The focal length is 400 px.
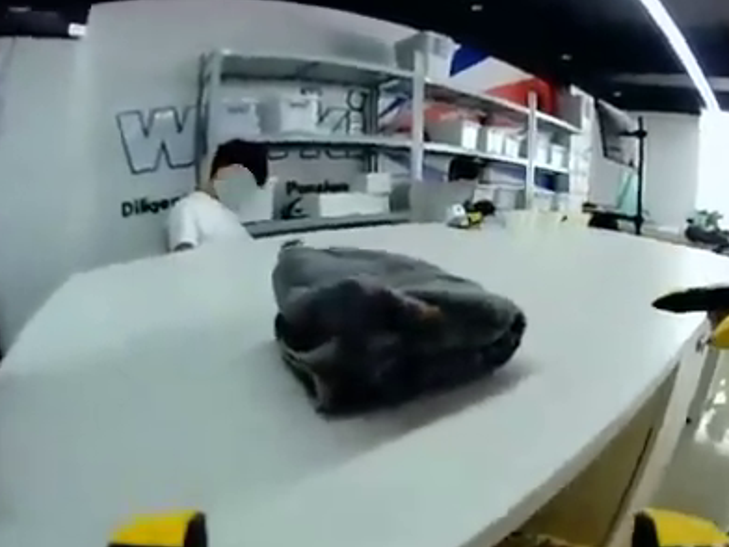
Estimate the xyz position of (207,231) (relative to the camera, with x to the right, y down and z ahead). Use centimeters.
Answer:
(-61.9, -18.0, 145.1)

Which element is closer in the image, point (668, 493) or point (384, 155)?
point (668, 493)

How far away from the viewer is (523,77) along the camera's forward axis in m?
4.90

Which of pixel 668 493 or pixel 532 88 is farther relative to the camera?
pixel 532 88

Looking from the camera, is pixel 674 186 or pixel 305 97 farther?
pixel 674 186

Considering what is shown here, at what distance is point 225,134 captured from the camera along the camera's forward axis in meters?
2.54

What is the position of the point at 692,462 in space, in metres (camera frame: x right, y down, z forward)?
(1.350, 0.746, 1.056)

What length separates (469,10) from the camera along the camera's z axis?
3.70 meters

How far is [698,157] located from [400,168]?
15.017ft

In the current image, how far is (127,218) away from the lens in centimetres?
276.6

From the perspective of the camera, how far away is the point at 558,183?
4.68 meters

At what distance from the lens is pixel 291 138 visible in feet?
8.57

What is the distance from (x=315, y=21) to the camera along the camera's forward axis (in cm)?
336.8

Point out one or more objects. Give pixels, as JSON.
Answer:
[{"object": "towel", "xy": [384, 324]}, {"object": "white counter", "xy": [134, 432]}]

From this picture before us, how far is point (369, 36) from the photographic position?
3.74 meters

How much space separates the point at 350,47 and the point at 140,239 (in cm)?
271.5

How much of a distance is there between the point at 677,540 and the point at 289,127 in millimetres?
2850

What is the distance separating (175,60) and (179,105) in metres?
0.42
